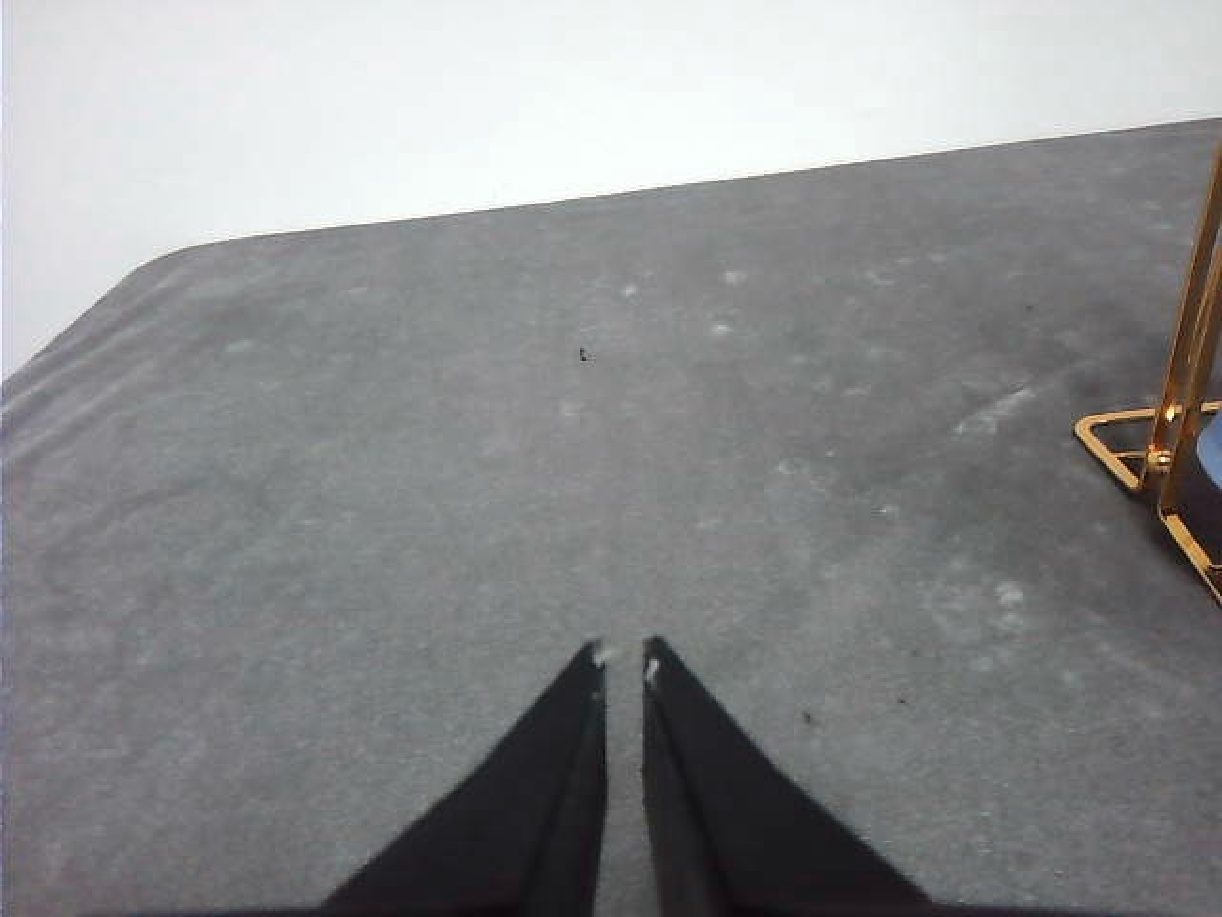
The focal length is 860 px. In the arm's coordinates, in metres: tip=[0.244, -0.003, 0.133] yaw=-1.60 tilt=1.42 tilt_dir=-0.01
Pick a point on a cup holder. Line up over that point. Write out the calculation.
Cup holder: pixel (1171, 430)
Spot straight below the gripper: below the picture
Error right in the picture ≈ 0.178 m
Error up in the picture ≈ 0.174 m
Picture right, in the arm's axes = (cos(yaw), sin(yaw)) = (cos(-1.60), sin(-1.60)) = (-0.029, -1.000)
Picture up, in the arm's axes = (-sin(yaw), cos(yaw)) = (1.000, -0.029)
Move = error right * picture right + error up * picture up = 0.178 * (-0.029, -1.000) + 0.174 * (1.000, -0.029) = (0.169, -0.183) m
New position = tip + move = (0.244, -0.003) + (0.169, -0.183) = (0.413, -0.186) m
Distance to move = sqrt(0.169^2 + (-0.183)^2) = 0.249 m
Lined up to begin with (within 0.02 m)? 0.249 >= 0.02, so no
